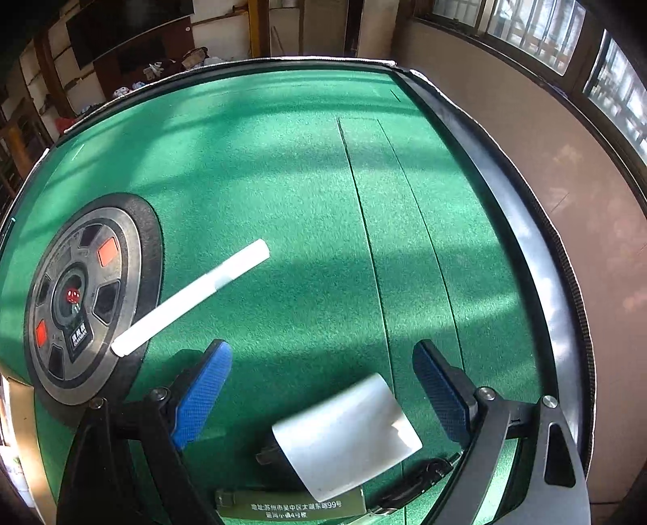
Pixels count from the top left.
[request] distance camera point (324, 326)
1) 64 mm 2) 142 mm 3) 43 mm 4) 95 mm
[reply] 2) 142 mm
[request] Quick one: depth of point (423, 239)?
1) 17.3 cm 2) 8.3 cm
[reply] 1) 17.3 cm
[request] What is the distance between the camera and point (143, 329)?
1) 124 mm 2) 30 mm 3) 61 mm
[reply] 1) 124 mm
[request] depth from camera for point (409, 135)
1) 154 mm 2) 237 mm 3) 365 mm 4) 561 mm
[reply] 2) 237 mm
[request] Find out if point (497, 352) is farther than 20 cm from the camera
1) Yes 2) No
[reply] 2) No
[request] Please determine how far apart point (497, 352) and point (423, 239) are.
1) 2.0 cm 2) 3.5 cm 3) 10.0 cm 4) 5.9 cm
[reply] 3) 10.0 cm
